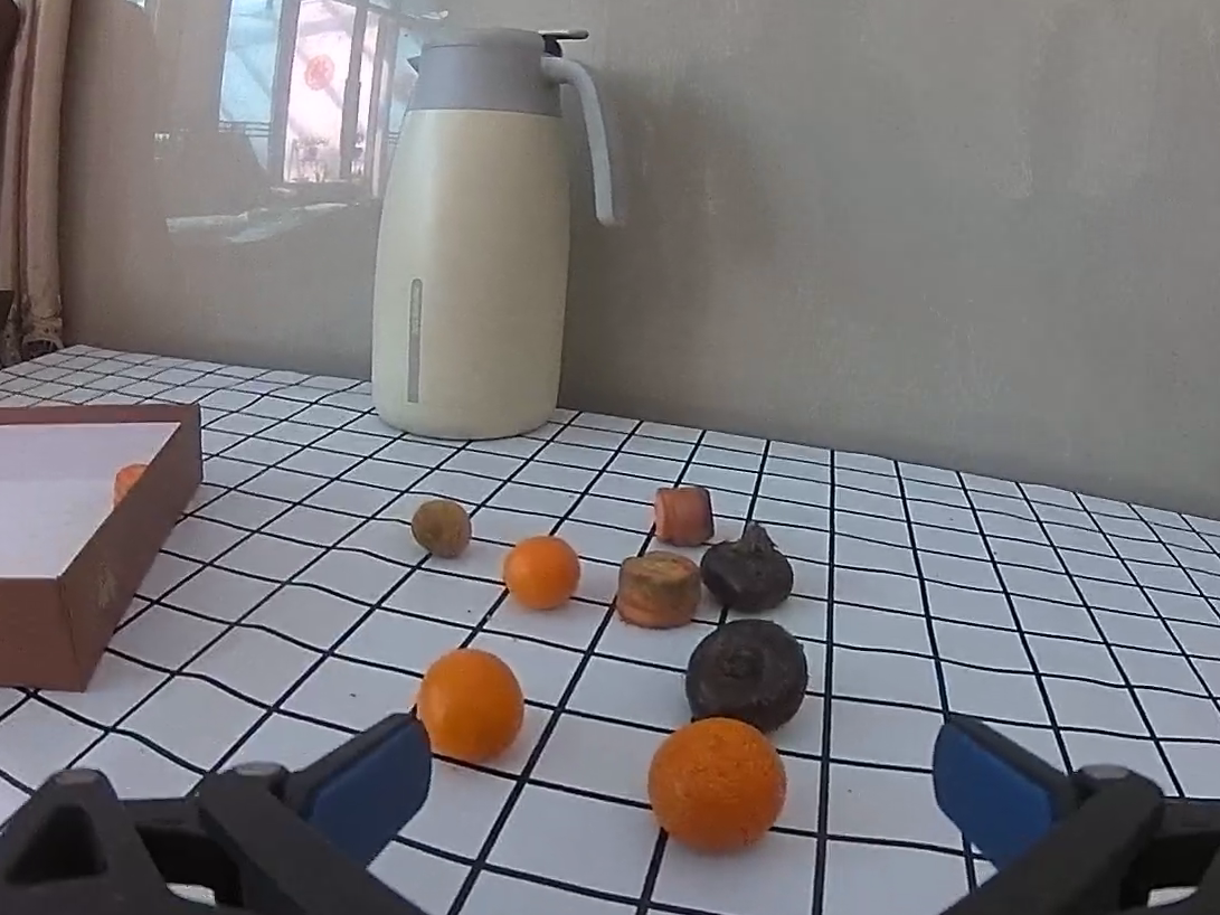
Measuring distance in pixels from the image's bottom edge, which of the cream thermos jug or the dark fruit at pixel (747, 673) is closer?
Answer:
the dark fruit
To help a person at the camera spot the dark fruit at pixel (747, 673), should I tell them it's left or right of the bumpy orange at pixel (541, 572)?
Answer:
right
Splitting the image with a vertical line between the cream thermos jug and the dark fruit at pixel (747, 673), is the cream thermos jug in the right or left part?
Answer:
left
